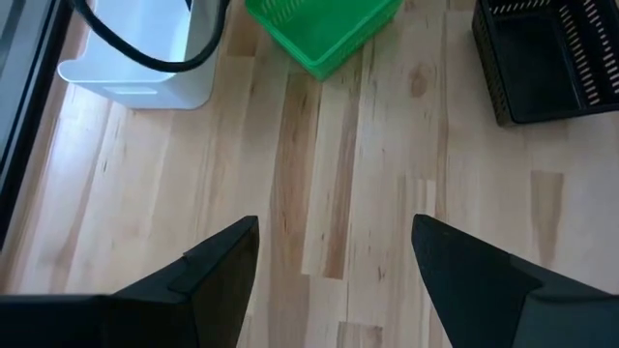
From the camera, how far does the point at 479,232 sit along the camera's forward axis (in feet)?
1.04

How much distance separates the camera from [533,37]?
0.35m

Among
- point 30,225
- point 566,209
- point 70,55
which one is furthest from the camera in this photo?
point 70,55

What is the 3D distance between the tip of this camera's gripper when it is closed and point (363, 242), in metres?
0.23

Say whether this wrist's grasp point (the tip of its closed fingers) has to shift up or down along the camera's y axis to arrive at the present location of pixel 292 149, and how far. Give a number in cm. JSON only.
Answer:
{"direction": "up", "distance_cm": 5.0}

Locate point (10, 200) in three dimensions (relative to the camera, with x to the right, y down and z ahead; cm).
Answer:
(-37.3, 3.0, 38.3)

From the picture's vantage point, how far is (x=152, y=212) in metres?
0.36

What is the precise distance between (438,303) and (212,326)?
0.206ft

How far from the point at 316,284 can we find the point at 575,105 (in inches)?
13.12

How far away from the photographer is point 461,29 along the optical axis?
14.31 inches

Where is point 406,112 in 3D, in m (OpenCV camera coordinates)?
(0.107, -0.072, 0.351)

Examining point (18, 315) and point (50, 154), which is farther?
point (50, 154)

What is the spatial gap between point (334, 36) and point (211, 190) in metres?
0.24

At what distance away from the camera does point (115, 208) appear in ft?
1.21

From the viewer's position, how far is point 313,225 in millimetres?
338

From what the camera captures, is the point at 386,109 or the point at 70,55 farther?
the point at 70,55

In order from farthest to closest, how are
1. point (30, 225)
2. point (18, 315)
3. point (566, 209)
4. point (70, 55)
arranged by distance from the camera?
point (70, 55)
point (30, 225)
point (566, 209)
point (18, 315)

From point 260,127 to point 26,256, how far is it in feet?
1.05

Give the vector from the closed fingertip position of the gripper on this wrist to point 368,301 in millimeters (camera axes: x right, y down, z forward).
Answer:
(47, 107, 206)

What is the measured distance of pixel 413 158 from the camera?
34.0 cm

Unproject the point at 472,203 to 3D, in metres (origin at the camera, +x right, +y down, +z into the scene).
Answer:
(0.167, 0.028, 0.323)

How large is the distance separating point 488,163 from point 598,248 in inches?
4.98

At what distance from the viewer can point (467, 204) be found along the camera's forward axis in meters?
0.32

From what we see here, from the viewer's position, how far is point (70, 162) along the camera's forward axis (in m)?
0.39

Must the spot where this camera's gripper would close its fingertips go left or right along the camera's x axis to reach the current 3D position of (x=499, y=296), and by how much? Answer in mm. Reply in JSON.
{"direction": "right", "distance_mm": 30}

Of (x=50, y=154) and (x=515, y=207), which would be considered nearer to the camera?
(x=515, y=207)

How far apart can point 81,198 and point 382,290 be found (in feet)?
1.20
